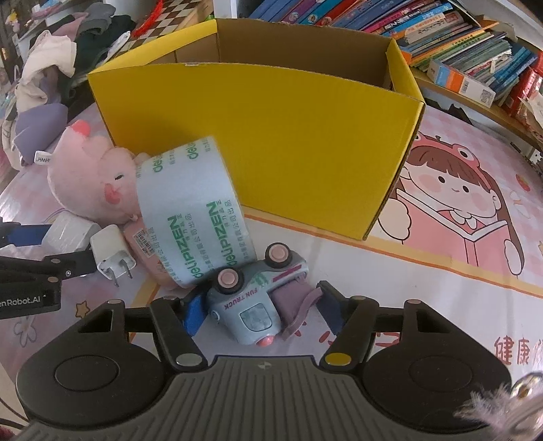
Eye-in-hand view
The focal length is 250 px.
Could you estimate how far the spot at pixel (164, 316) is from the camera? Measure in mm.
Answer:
80 mm
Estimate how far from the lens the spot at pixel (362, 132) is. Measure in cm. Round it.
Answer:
12 cm
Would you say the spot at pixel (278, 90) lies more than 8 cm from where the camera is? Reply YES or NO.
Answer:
YES
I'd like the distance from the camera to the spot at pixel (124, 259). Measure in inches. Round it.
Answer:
6 in
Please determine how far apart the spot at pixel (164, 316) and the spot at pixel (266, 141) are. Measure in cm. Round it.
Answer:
11 cm
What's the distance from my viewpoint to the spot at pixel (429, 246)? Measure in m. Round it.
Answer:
0.18 m
